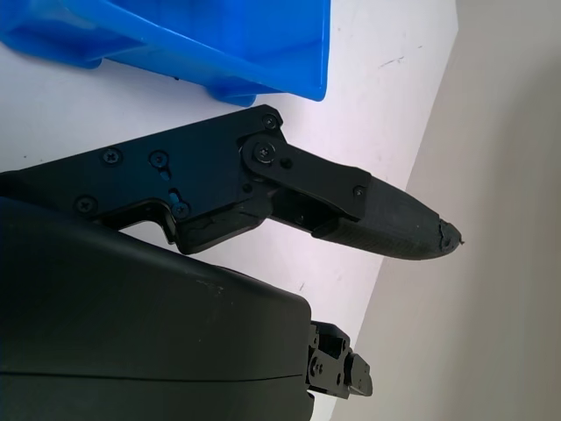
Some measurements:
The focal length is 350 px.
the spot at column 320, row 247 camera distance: 14 in.
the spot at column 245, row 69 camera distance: 7 in.
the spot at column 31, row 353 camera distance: 2 in.
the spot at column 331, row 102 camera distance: 13 in.
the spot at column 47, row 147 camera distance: 6 in.
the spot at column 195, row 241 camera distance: 3 in.
